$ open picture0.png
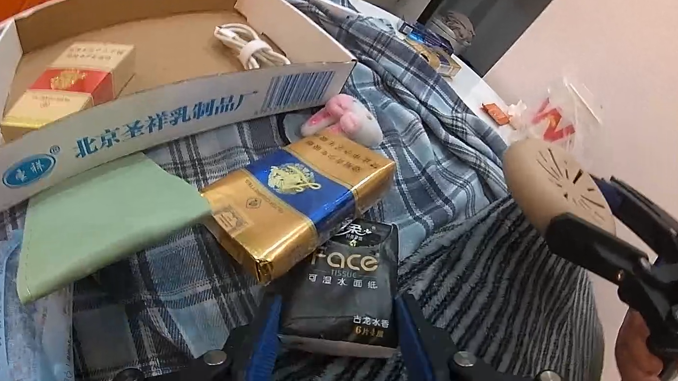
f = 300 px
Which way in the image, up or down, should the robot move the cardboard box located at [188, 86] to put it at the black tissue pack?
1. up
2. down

2.

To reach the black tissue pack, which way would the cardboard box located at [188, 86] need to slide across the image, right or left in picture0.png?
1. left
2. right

2.

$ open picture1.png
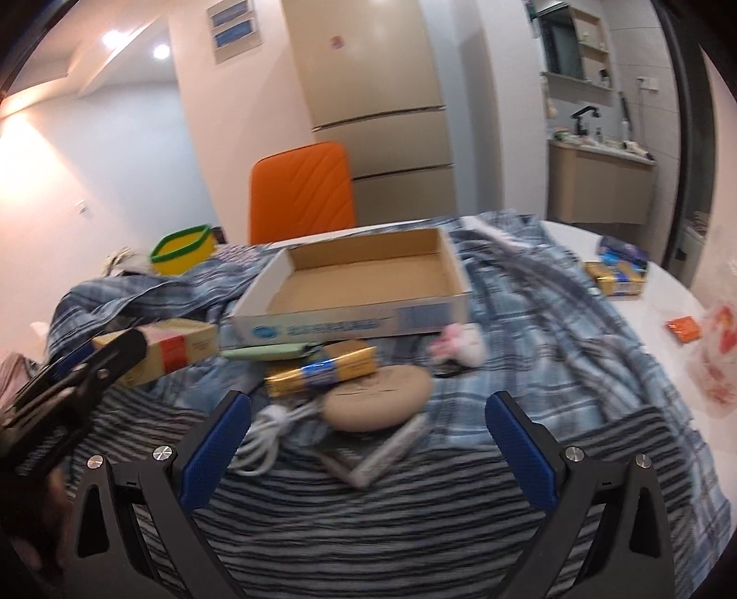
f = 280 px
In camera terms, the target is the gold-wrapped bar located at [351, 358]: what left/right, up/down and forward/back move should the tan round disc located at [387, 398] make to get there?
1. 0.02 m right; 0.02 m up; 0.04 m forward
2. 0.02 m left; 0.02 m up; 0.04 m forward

2.

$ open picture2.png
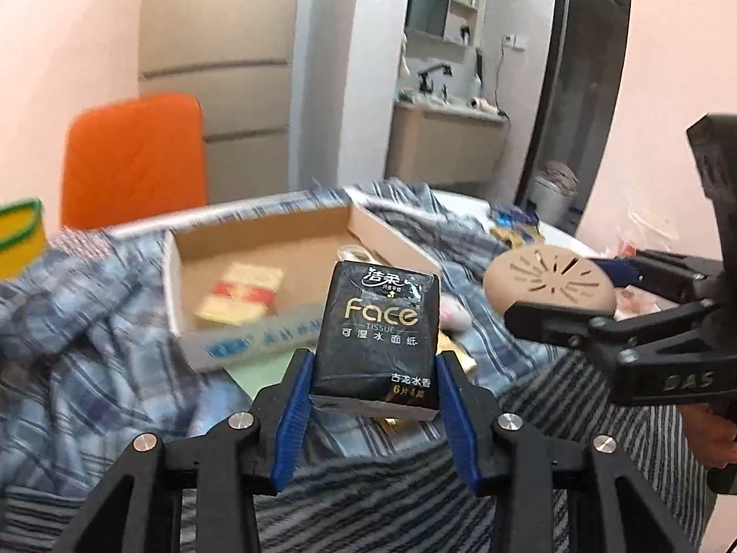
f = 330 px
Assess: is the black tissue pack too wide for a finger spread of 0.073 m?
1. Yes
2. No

2.

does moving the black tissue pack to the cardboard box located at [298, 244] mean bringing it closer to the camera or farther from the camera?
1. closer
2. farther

2.

